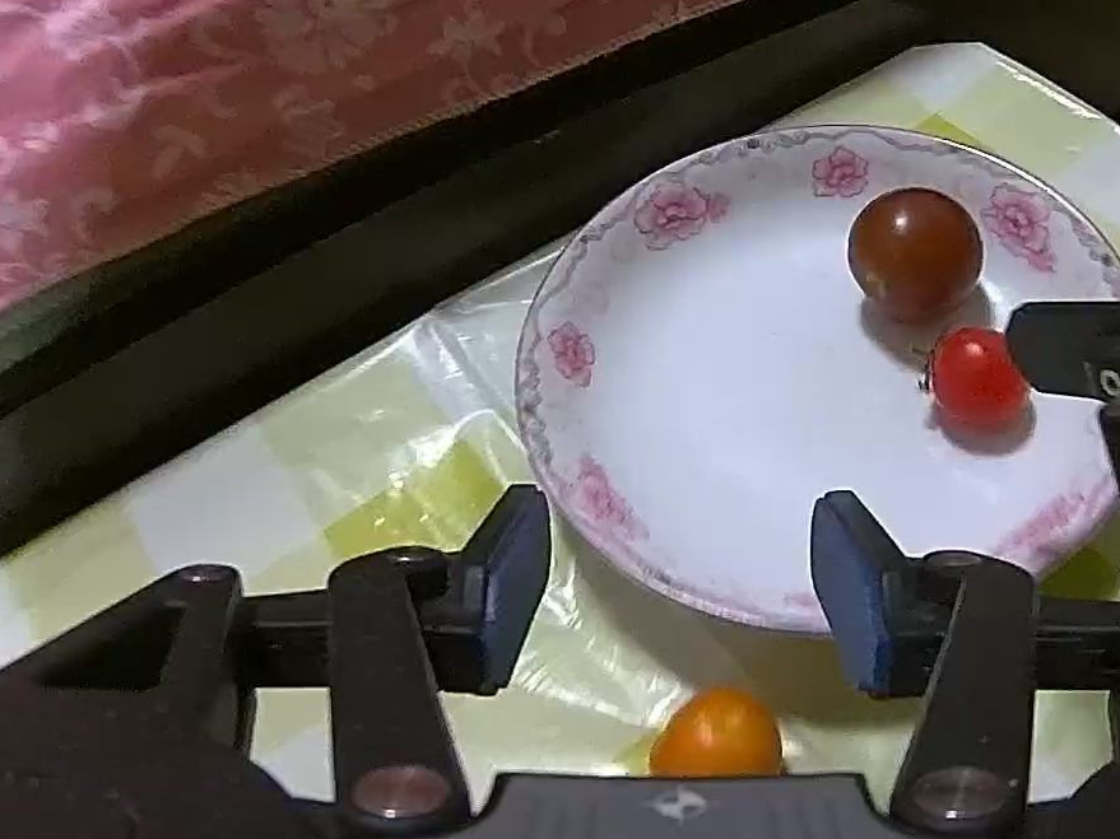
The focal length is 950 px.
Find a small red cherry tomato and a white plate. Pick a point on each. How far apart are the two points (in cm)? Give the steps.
Small red cherry tomato: pixel (980, 381), depth ≈ 25.4 cm
White plate: pixel (672, 374), depth ≈ 29.5 cm
Offset across the image ≈ 8.6 cm
Depth offset = 29.5 - 25.4 = 4.1 cm
Total distance = √(offset across the image² + depth offset²) = √(8.6² + 4.1²) = 9.5 cm
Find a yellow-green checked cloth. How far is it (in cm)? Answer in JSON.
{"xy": [366, 464], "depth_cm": 28.9}
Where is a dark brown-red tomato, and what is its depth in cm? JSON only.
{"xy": [916, 238], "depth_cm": 27.5}
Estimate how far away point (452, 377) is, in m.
0.307
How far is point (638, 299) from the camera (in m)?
0.308
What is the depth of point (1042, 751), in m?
0.200
